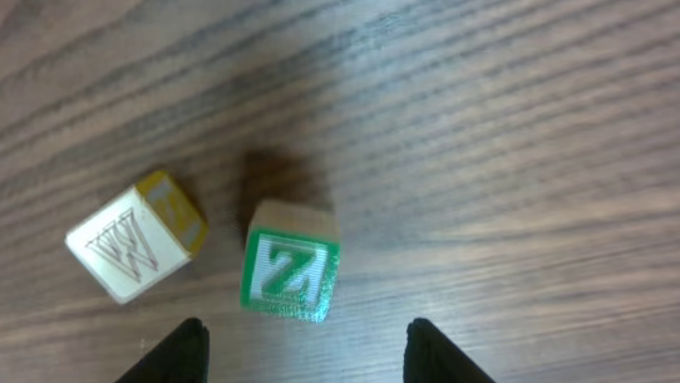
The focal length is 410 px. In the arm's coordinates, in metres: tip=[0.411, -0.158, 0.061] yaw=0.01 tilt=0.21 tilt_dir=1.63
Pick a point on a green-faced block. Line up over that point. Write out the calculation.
Green-faced block: pixel (292, 235)
Going straight down, the gripper lands at: (299, 272)
Offset right in the image: about -0.003 m
Offset up in the image: about 0.012 m
Image right, in the arm's axes = (cos(yaw), sin(yaw)) = (cos(0.01), sin(0.01)) = (1.000, 0.010)
Image up, in the arm's axes = (-sin(yaw), cos(yaw)) = (-0.010, 1.000)
Move = offset right * image right + offset up * image up = -0.003 * (1.000, 0.010) + 0.012 * (-0.010, 1.000) = (-0.003, 0.012) m
Target = tip + move = (0.411, -0.158) + (-0.003, 0.012) = (0.408, -0.146) m
Length of the move = sqrt((-0.003)^2 + 0.012^2) = 0.012 m
Lined up before moving (within 0.02 m)? 0.012 < 0.02, so yes
